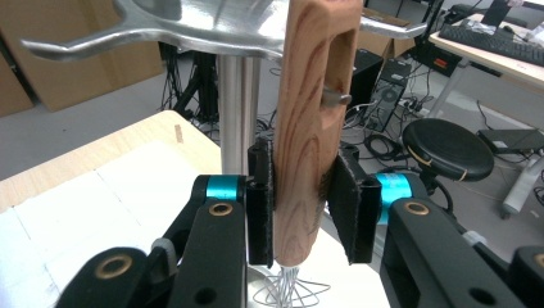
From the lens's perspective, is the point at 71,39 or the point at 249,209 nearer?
the point at 249,209

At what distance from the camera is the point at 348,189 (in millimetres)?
81

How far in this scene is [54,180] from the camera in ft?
1.689

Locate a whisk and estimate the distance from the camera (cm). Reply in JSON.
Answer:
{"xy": [314, 121], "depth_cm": 8.0}

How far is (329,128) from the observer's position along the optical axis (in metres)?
0.083

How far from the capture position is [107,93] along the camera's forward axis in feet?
5.739

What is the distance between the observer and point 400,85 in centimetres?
149.8

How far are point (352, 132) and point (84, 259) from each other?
1.527 m

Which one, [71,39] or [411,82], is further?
[411,82]

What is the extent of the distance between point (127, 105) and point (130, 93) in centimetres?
14.0

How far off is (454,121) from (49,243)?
7.458 ft

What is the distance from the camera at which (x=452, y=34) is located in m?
1.209

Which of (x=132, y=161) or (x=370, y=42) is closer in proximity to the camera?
(x=132, y=161)

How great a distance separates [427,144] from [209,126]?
1078 mm

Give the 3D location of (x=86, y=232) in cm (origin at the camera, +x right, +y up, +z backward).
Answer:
(-29.0, -12.4, -43.2)

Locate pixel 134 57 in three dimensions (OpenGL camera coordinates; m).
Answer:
(-0.878, 0.612, -1.761)

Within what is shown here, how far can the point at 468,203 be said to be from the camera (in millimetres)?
1424

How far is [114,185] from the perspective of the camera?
1.642ft
